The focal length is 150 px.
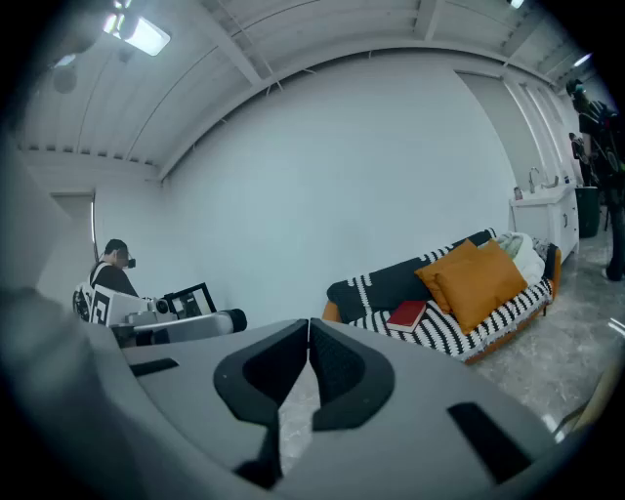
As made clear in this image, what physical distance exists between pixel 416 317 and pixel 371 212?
2.450ft

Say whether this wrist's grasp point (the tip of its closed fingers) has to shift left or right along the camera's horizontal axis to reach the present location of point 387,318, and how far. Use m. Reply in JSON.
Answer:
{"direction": "right", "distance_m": 0.492}

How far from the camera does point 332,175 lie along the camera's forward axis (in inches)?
41.16

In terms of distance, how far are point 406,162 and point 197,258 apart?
2297 mm

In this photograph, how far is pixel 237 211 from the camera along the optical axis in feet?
4.20

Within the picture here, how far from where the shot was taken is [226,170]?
1.28 meters

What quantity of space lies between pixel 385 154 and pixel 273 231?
3.520 ft

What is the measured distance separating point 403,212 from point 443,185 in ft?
1.34

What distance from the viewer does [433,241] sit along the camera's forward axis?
3.021 ft

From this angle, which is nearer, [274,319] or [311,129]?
[311,129]

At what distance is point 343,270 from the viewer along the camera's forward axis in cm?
110.9

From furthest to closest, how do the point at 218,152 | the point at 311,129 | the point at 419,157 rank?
the point at 218,152 → the point at 311,129 → the point at 419,157

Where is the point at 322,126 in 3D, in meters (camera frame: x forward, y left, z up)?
(1.011, -0.068, 1.024)

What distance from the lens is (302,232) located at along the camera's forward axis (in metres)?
1.15

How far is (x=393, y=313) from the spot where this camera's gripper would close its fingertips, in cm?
94.5

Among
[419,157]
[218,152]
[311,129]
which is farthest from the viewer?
[218,152]

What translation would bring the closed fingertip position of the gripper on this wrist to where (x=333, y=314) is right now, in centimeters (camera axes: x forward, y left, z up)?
(91.5, -14.5, -42.0)

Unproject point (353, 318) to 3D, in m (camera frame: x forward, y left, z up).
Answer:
(1.030, -0.288, -0.515)

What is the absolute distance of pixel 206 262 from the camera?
145.9cm

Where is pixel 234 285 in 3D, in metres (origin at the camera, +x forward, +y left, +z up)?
(1.369, 0.806, -0.360)

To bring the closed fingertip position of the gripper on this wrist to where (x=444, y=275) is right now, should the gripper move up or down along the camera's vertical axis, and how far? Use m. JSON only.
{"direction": "down", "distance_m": 0.085}

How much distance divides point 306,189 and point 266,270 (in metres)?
0.76

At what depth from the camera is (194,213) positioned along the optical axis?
144.5 centimetres

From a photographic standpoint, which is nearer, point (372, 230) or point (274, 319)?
point (372, 230)

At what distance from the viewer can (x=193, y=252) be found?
59.57 inches

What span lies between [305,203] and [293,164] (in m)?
0.35
